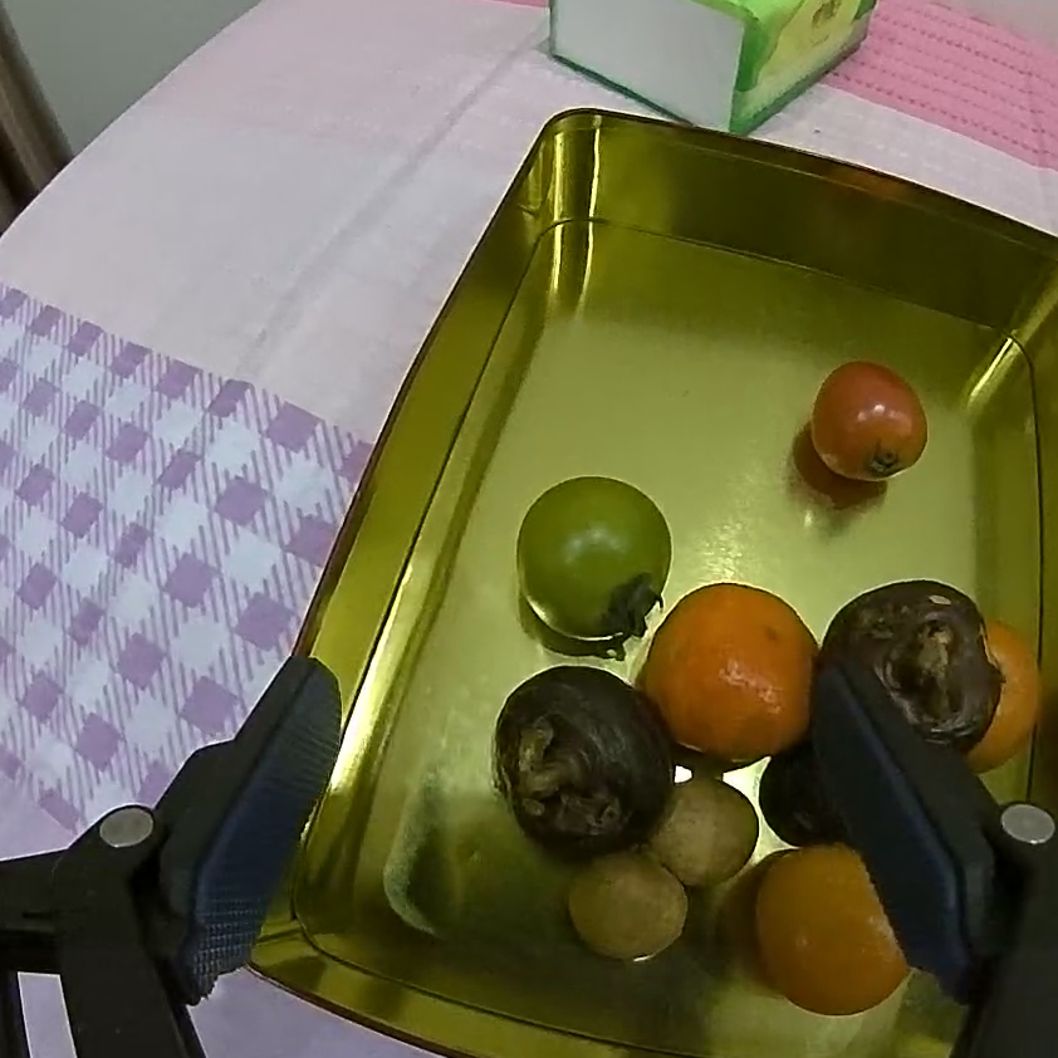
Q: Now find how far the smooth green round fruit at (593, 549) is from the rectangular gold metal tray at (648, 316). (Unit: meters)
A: 0.098
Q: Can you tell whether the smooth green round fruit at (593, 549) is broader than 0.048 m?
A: no
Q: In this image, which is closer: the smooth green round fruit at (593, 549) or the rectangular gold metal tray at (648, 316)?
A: smooth green round fruit
